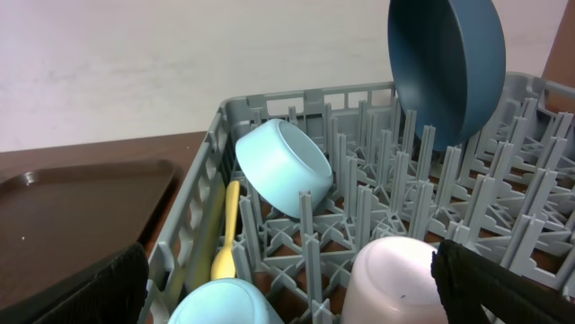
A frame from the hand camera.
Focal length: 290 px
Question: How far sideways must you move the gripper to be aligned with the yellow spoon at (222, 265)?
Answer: 6.1 cm left.

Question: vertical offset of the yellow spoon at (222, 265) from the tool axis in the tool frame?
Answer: 13.7 cm down.

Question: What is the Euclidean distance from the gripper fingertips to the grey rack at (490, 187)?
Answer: 23.8 cm.

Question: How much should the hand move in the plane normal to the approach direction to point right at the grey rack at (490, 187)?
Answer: 17.8 cm right; 5.5 cm down.

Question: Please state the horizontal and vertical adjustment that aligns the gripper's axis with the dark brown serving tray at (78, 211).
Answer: 29.8 cm left; 16.6 cm down.

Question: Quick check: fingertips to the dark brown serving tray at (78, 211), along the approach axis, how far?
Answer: 27.3 cm.

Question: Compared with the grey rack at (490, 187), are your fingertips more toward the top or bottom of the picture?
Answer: Bottom.

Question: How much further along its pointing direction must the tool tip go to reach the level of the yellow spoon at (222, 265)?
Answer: 14.0 cm.

